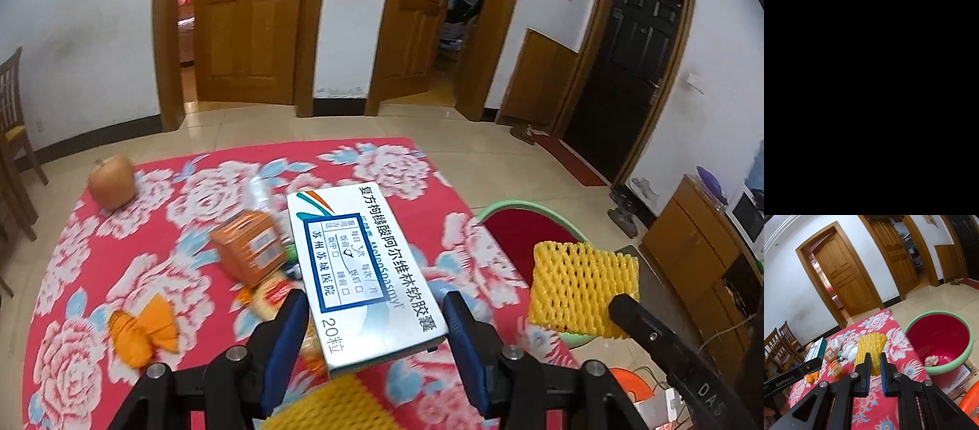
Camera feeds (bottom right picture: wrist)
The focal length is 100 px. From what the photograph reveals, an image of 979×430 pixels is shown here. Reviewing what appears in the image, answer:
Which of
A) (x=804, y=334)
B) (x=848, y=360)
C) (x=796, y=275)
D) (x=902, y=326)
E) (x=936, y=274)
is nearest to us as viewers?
(x=848, y=360)

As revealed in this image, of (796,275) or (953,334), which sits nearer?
(953,334)

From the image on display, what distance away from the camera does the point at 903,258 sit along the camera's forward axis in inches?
75.52

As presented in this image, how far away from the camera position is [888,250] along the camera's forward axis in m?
1.678

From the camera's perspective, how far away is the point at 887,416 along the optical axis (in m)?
0.123

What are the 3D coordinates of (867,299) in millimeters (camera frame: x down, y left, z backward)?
(-484, 79, -2109)

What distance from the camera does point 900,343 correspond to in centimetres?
27.3

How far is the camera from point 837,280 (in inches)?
78.88

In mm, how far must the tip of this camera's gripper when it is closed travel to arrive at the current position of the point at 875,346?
15

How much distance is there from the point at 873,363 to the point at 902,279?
2255 millimetres

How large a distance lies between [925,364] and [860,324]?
37.6cm

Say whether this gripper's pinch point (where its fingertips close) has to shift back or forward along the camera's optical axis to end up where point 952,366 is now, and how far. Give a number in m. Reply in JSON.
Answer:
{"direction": "forward", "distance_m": 0.028}

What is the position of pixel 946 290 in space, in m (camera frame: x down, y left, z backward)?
(-0.654, -1.415, -1.489)

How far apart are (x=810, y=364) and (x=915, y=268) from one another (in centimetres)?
399.9

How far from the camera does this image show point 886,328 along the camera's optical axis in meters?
0.368

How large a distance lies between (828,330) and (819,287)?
3.155 ft

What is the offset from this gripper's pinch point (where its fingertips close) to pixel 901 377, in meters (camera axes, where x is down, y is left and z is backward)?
(-0.004, -0.018, 0.058)

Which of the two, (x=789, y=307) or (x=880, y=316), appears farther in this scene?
(x=789, y=307)

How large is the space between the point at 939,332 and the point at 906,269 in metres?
2.163

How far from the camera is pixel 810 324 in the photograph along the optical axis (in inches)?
78.36

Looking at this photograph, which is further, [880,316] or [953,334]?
[880,316]

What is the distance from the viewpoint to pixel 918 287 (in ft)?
7.127

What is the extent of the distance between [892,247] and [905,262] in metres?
0.466

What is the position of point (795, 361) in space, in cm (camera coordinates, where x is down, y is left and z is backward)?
(84.4, 173.9, -168.3)

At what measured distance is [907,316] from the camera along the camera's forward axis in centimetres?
139.7

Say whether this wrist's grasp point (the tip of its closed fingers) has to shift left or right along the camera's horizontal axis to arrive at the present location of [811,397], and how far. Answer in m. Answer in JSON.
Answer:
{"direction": "left", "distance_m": 0.046}

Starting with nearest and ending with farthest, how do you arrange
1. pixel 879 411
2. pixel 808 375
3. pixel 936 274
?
pixel 879 411, pixel 808 375, pixel 936 274
